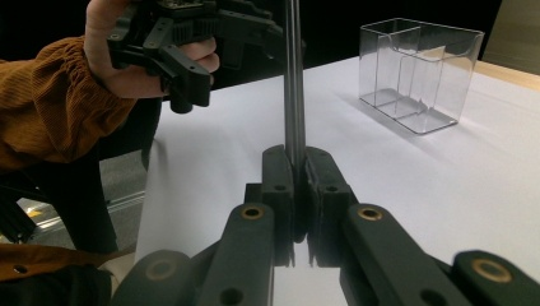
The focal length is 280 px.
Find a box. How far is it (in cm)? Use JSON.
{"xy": [419, 55], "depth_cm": 28.7}
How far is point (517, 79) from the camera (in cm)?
42.8
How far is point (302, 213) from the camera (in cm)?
8.8
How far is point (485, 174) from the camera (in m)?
0.250
